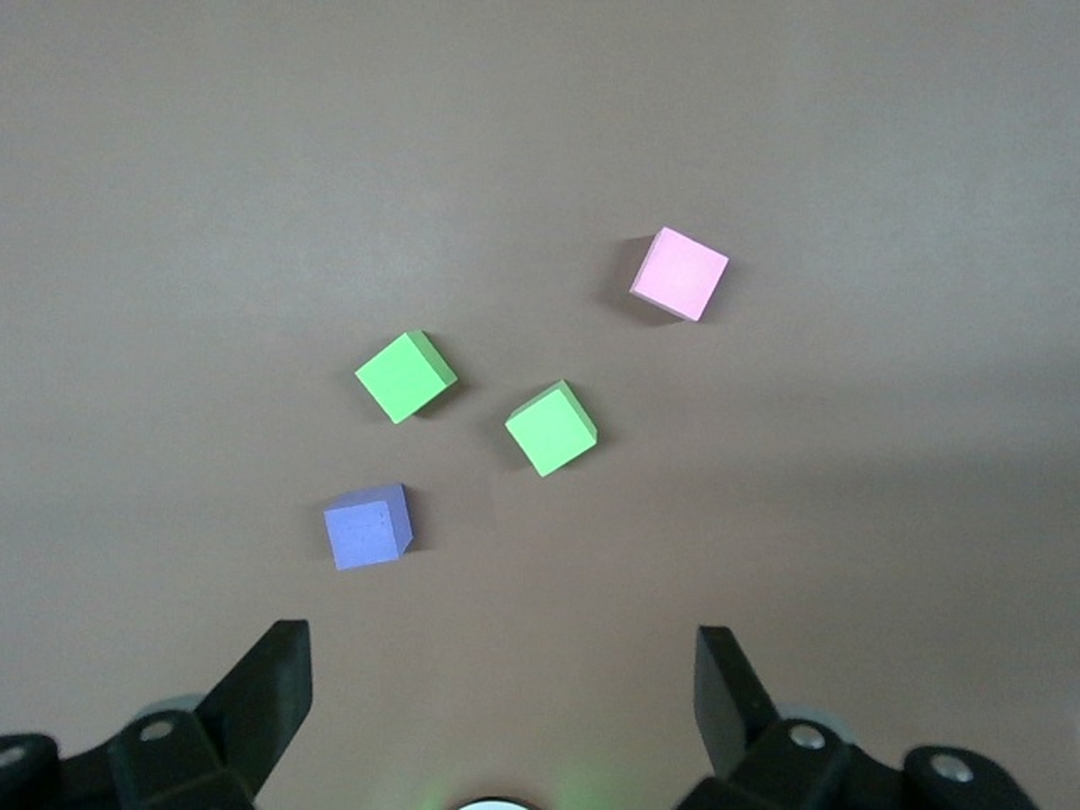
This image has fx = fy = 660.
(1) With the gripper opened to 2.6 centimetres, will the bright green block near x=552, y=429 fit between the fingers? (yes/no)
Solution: No
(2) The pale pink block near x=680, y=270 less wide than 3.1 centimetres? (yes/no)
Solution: No
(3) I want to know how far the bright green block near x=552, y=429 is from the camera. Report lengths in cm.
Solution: 58.6
